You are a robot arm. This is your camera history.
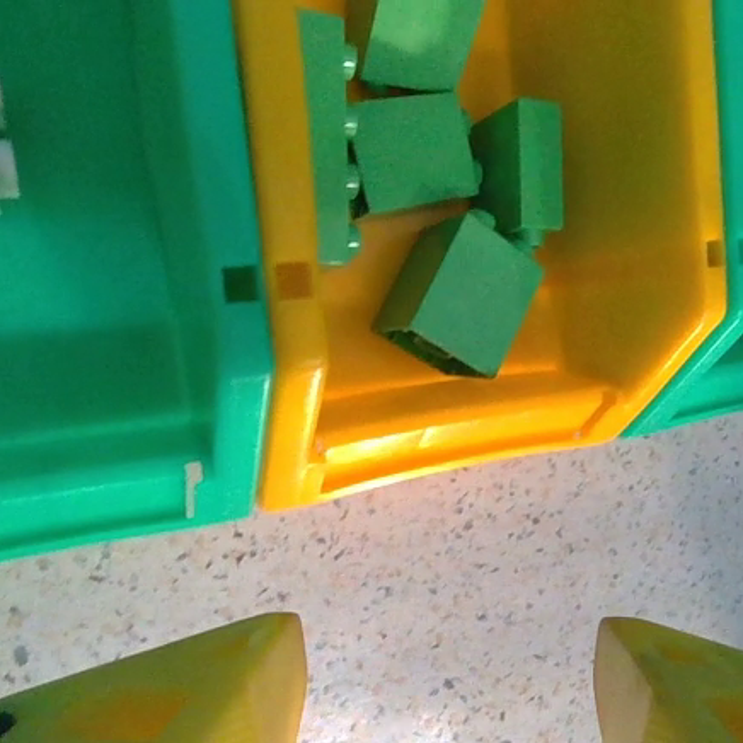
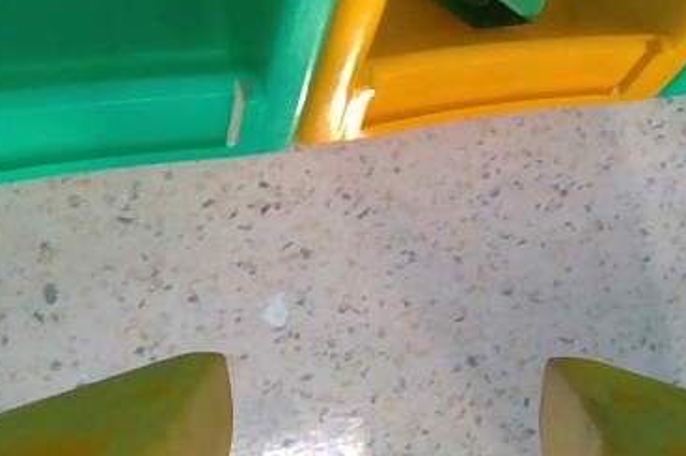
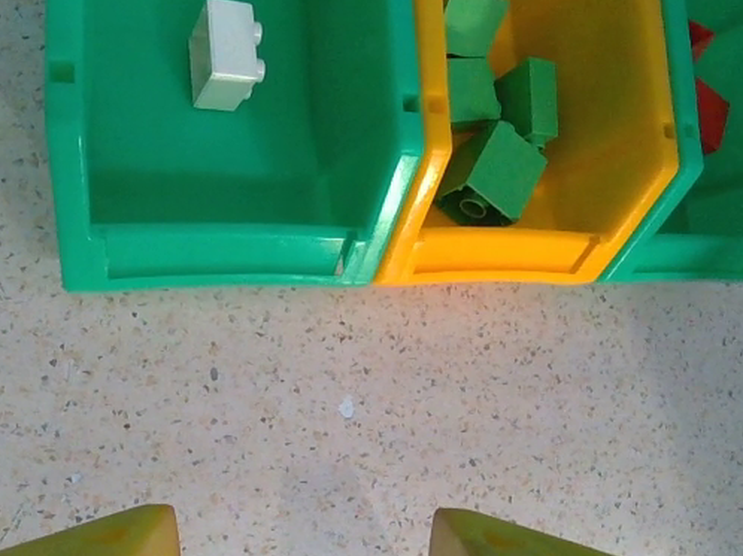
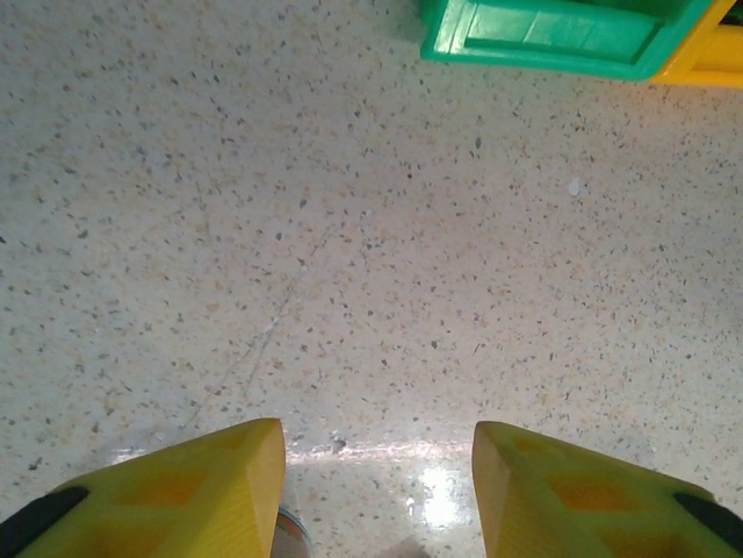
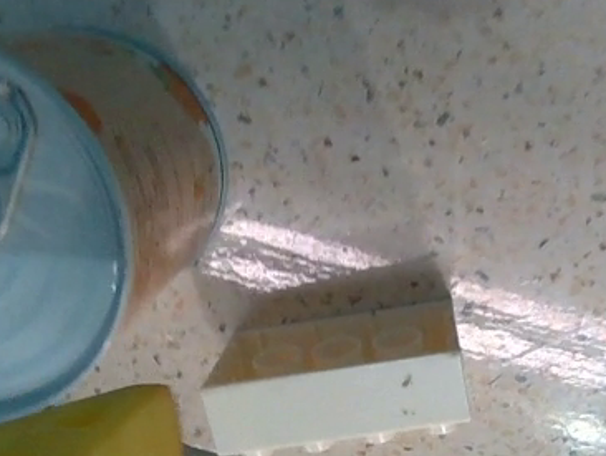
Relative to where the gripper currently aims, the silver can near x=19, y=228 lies 71 mm to the left and 13 mm up.
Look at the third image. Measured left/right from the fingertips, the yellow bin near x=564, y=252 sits 118 mm to the right.
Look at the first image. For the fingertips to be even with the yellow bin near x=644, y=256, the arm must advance 122 mm.
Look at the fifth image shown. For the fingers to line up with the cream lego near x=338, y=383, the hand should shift 16 mm to the left.
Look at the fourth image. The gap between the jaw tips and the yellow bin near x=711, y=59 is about 252 mm.
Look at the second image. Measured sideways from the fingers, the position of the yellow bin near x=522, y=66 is 36 mm to the right.
